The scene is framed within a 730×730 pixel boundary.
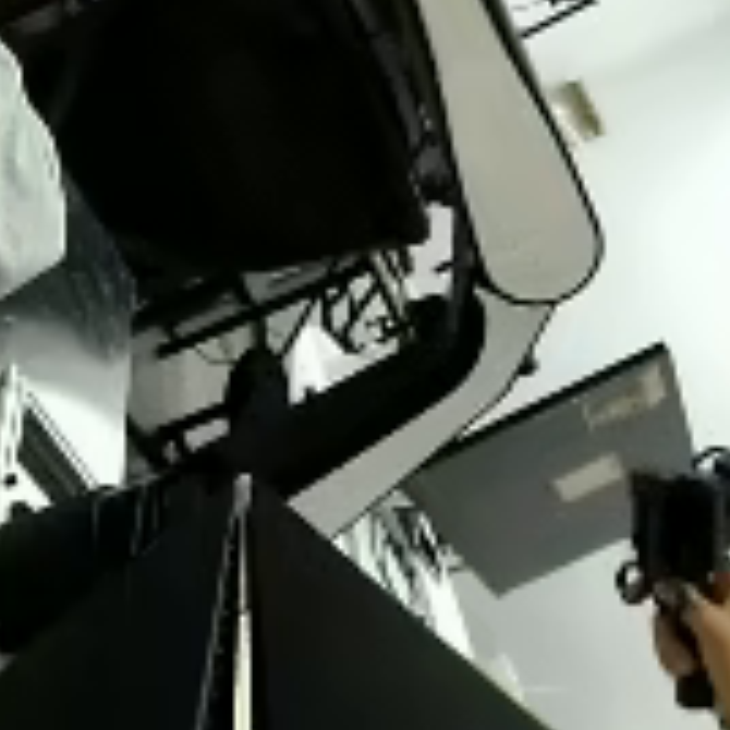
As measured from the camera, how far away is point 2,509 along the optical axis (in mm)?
770

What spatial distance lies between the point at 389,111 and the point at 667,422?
0.56 metres

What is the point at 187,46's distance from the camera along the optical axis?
1.54 meters

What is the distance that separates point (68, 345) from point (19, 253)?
14.9 centimetres

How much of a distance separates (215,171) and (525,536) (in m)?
0.69

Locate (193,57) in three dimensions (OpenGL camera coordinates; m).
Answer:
(-0.205, 0.370, -1.551)

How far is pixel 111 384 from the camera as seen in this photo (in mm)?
1074

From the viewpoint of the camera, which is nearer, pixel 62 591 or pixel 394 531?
pixel 62 591

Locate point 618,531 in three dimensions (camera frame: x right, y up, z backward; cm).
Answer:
(38.4, -25.3, -205.0)

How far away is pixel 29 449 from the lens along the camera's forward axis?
34.54 inches

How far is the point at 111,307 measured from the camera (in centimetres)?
114.6

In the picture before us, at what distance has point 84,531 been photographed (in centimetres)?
71.7

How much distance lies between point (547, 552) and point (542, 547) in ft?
0.11

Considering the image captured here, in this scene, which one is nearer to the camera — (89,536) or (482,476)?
(89,536)

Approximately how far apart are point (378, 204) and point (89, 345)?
0.67 meters

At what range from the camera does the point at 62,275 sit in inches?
41.73

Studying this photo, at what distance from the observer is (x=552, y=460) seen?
1706 millimetres

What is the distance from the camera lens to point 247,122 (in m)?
1.59

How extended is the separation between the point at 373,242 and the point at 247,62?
0.28m

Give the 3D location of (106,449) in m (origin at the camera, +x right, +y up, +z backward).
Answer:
(-0.201, -0.066, -1.009)

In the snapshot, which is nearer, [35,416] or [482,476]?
[35,416]
